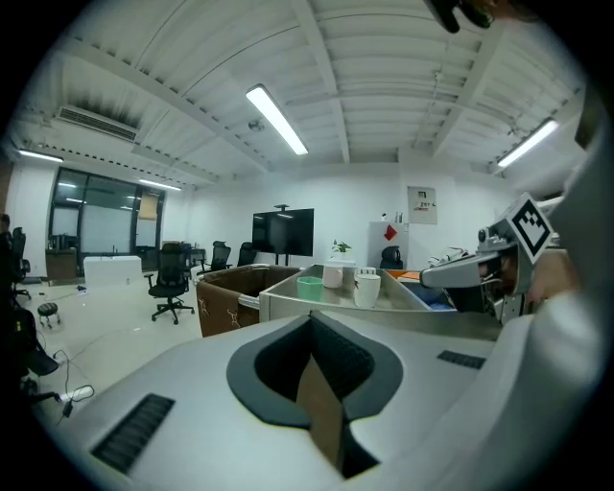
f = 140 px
Operator: Between the cup at (310, 287) and point (181, 303), which is nearer the lens? Answer in a sentence.
Robot: When point (181, 303) and the cup at (310, 287) are compared by distance to the camera, the closer is the cup at (310, 287).
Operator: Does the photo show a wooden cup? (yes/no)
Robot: No.
Operator: i need the depth for point (362, 222)
Answer in a sentence.
Robot: From where the picture was taken, point (362, 222) is about 7.7 feet away.
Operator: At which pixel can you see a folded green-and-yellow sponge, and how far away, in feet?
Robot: This photo doesn't show any folded green-and-yellow sponge.
Operator: Estimate the distance between the camera and point (401, 248). Tell me briefly.
Robot: The distance from the camera to point (401, 248) is 5.4 feet.
